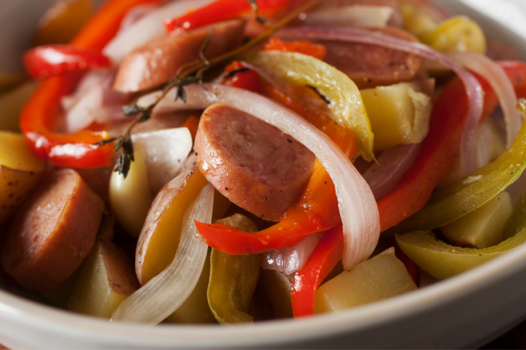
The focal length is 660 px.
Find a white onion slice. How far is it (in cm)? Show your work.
Pixel: (314, 141)
Edge pixels: (205, 84), (378, 223)
Apparent size = √((378 - 205)² + (223 - 84)²) = 222 px
Real size ≈ 5.9 cm
Distance = focal length · real size / apparent size = 660 · 5.9 / 222 = 17.5 cm
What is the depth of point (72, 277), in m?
0.191
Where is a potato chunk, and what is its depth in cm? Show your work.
Pixel: (364, 284)
Edge pixels: (314, 303), (405, 269)
Apparent size = √((405 - 314)² + (303 - 269)²) = 97 px
Real size ≈ 2.5 cm
Distance = focal length · real size / apparent size = 660 · 2.5 / 97 = 17.0 cm
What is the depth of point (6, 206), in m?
0.198
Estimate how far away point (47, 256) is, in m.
0.181
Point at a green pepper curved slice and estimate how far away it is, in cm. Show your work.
Pixel: (327, 87)
Edge pixels: (268, 51), (372, 135)
Apparent size = √((372 - 268)² + (135 - 51)²) = 134 px
Real size ≈ 3.9 cm
Distance = focal length · real size / apparent size = 660 · 3.9 / 134 = 19.2 cm
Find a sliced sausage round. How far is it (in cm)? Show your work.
Pixel: (173, 55)
Edge pixels: (113, 84), (243, 25)
Apparent size = √((243 - 113)² + (84 - 25)²) = 143 px
Real size ≈ 4.5 cm
Distance = focal length · real size / apparent size = 660 · 4.5 / 143 = 20.8 cm
